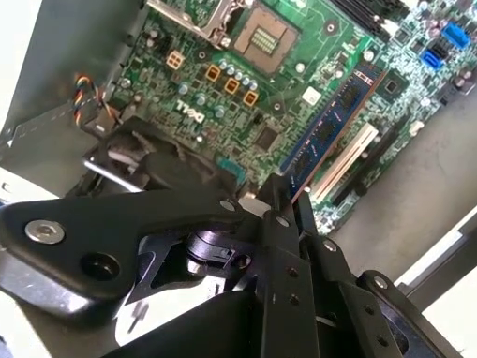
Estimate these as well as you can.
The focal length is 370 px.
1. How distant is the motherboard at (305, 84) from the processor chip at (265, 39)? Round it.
5 centimeters
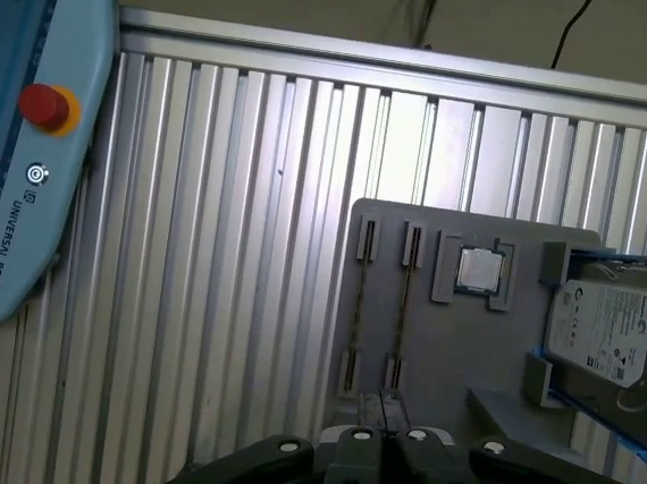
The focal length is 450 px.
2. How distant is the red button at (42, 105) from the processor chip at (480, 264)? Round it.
34 centimeters
